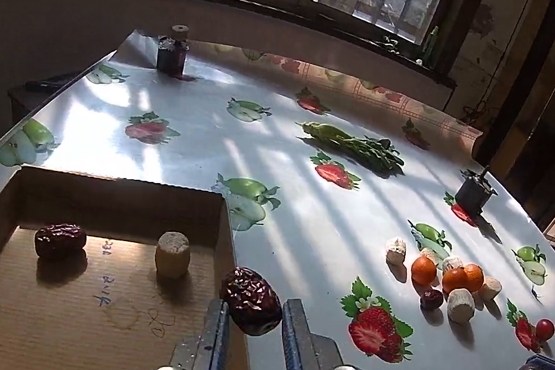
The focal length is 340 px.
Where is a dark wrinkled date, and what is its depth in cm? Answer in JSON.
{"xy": [255, 307], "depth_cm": 11.7}
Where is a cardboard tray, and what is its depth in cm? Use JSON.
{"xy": [19, 332], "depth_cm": 18.6}
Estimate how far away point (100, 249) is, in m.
0.264
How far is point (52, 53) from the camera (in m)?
1.127
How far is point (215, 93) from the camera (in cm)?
58.3
